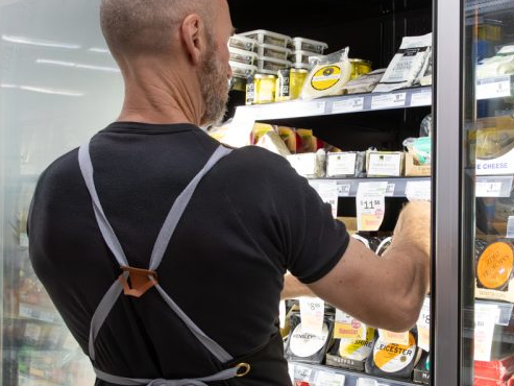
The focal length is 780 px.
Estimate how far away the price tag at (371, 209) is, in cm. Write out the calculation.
Opposite edges: (371, 181), (368, 231)
True span: about 14.7 cm
Apparent span = sqrt((371 - 368)^2 + (231 - 181)^2) = 50 px
Distance = focal length * true span / apparent span = 780 * 14.7 / 50 = 229.3 cm
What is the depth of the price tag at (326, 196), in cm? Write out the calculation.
Opposite edges: (311, 181), (336, 216)
True span: about 13.4 cm
Apparent span = sqrt((336 - 311)^2 + (216 - 181)^2) = 43 px
Distance = focal length * true span / apparent span = 780 * 13.4 / 43 = 243.1 cm
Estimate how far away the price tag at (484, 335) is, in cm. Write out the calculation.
Opposite edges: (487, 302), (485, 361)
True span: about 14.0 cm
Apparent span = sqrt((487 - 485)^2 + (361 - 302)^2) = 59 px
Distance = focal length * true span / apparent span = 780 * 14.0 / 59 = 185.1 cm
